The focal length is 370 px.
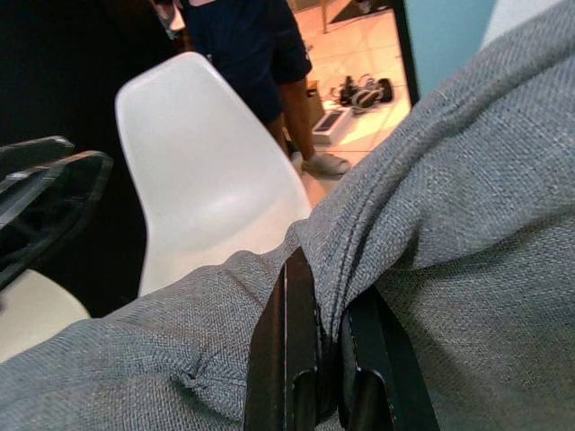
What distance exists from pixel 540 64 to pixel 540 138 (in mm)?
14

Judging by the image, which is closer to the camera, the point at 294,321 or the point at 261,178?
the point at 294,321

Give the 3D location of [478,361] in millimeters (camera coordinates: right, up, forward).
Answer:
(51, -41, 98)

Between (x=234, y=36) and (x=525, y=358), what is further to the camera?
(x=234, y=36)

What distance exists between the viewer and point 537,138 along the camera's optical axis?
71 millimetres

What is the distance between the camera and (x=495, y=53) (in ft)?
0.24

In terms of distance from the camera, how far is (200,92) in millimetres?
800

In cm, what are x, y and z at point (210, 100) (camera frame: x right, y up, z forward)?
(-17.0, 24.4, 80.5)

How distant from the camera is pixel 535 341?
94mm

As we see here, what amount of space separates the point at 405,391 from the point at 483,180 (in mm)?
45

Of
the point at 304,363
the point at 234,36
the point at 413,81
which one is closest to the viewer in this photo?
the point at 304,363

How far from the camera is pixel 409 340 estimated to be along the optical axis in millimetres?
74

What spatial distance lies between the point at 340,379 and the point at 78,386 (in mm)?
67

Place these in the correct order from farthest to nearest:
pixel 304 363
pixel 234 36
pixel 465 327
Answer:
pixel 234 36 > pixel 465 327 > pixel 304 363

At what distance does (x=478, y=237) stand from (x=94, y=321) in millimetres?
112

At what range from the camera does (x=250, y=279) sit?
12.0 cm

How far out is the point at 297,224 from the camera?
0.13 m

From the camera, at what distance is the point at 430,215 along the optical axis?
0.08 m

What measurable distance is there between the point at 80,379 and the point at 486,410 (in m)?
0.11

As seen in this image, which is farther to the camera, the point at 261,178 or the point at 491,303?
the point at 261,178

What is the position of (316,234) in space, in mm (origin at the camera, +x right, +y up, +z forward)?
(7, -6, 93)

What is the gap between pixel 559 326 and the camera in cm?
9.2
